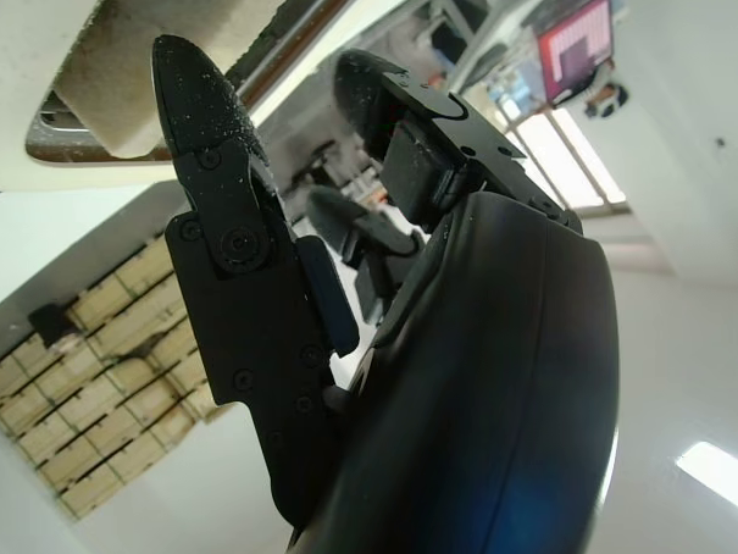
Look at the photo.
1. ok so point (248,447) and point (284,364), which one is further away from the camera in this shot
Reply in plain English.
Point (248,447), it's more distant.
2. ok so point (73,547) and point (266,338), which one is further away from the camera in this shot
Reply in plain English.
Point (73,547), it's more distant.
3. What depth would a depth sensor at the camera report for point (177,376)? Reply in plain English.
Around 2.93 m.
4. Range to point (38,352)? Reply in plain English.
Roughly 2.72 m.
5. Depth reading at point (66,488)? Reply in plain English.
Estimated at 2.62 m.
